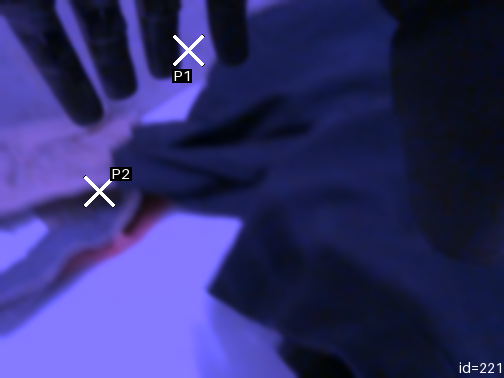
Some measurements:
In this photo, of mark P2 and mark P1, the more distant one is mark P1.
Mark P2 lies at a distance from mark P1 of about 0.395 metres.
